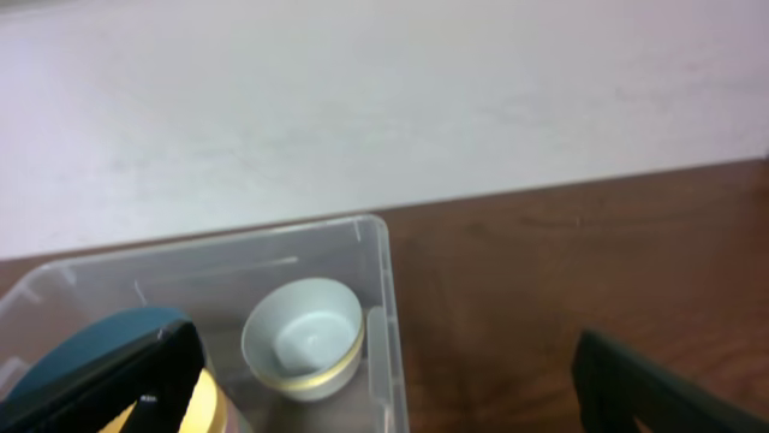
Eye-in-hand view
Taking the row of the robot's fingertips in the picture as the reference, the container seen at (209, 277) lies above it.
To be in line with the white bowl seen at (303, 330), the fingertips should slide 8.8 centimetres left.
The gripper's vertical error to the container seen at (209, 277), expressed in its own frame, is 16.8 centimetres down.
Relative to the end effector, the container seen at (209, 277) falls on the left.
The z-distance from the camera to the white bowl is 43.1 centimetres.
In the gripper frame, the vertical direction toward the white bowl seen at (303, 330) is down.
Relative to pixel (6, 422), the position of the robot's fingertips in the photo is higher.
